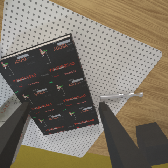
> Is the tool tip left of the block? Format: JSON
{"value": true}
> I need the distance from the fingertips to the drill bit. Report lengths in centimetres. Roughly is fine. Format: JSON
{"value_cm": 18}
> Teleop check — nudging the hand 10 cm forward, would it still be short of the block? Format: JSON
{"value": false}
> Tell me the up/down offset of the block relative to the end effector's line of sight in the wrist image. Report lengths in centimetres. Roughly is fine. Format: JSON Count up as positive.
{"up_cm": -17}
